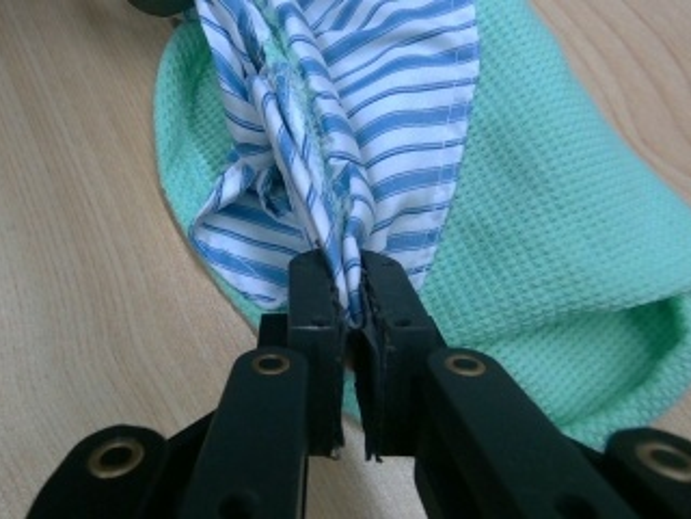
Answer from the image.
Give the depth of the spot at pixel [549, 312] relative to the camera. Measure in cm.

approximately 12.4 cm

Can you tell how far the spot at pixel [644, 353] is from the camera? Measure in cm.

approximately 13.4 cm

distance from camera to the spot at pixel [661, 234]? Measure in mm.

approximately 131 mm

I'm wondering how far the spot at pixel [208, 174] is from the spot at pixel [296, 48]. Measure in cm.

approximately 4.6 cm

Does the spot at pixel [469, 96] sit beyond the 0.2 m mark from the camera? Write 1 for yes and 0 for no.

0

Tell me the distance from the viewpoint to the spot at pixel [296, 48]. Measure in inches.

approximately 4.4 in

